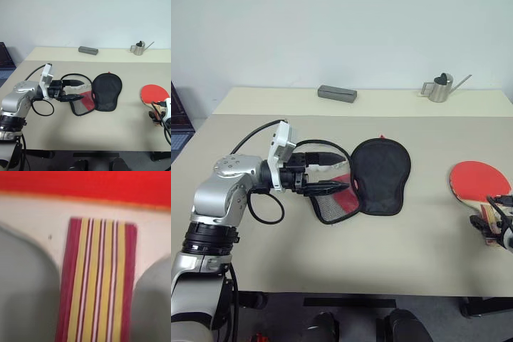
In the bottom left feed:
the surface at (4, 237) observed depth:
5.3 inches
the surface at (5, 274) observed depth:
5.0 inches
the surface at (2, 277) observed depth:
5.0 inches
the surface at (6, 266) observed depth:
5.1 inches
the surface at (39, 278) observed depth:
5.1 inches
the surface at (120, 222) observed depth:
4.7 inches
